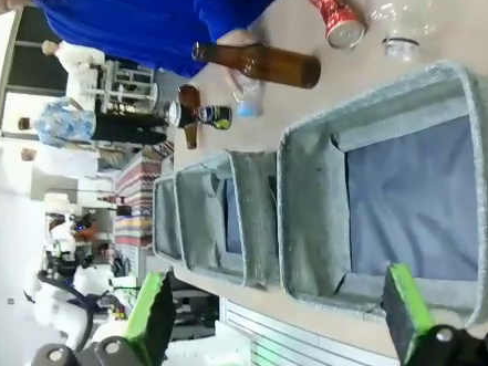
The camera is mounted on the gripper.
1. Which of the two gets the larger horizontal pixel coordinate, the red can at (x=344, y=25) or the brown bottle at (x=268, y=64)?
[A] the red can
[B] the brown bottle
[A]
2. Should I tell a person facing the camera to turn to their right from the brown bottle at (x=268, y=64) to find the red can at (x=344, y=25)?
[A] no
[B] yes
[A]
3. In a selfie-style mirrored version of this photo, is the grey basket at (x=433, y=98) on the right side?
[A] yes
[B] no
[B]
